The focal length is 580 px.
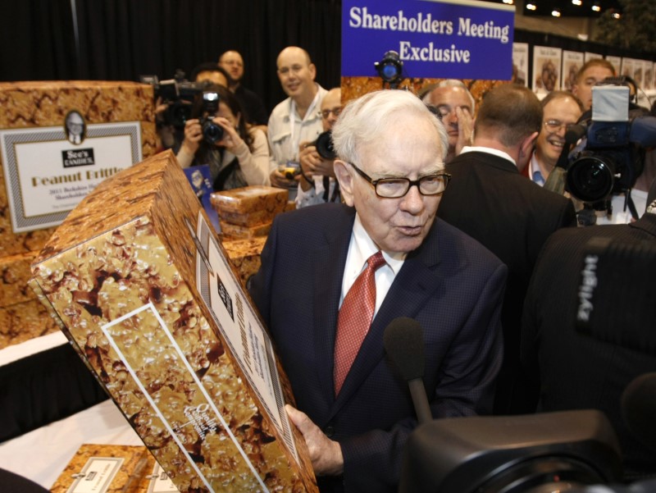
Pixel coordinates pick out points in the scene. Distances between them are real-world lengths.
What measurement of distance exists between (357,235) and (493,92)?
3.56ft

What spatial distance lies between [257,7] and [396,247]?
5564 mm

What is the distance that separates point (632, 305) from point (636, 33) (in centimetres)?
1147

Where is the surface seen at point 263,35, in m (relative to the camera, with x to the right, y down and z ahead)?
(-0.70, -2.28, 6.25)

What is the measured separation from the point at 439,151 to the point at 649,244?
2.82 ft

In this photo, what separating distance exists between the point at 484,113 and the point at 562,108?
1.03m

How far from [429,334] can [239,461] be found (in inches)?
21.3

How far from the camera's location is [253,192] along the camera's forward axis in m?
2.15

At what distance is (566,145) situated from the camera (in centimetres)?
240

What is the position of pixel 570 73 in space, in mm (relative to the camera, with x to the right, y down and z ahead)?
(3563, -2544, 8508)

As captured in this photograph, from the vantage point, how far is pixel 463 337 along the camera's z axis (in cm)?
119

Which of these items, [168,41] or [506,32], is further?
[168,41]

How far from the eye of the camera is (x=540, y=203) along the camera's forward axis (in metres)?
1.90

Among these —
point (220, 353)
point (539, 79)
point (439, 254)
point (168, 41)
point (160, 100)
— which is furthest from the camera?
point (539, 79)

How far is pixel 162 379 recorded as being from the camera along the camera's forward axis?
0.68 m

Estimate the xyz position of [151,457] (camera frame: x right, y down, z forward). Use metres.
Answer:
(-0.44, 0.52, 1.44)

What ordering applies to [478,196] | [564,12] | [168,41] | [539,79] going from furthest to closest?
[564,12]
[539,79]
[168,41]
[478,196]

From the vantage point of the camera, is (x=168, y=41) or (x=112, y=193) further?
(x=168, y=41)

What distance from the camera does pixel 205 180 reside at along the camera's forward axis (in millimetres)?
2197

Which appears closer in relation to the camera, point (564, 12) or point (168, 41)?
point (168, 41)

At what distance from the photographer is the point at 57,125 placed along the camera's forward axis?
1.67m

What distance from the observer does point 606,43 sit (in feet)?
33.3

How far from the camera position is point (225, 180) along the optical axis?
107 inches
